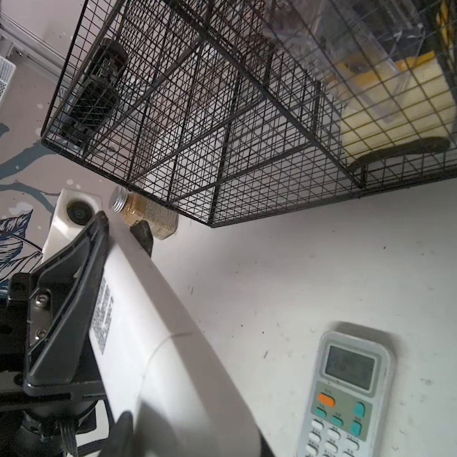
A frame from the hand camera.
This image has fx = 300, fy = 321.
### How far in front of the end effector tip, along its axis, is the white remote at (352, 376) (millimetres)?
104

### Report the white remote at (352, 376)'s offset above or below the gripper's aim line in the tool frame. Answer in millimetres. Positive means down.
96

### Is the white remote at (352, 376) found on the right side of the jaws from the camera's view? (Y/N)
Y

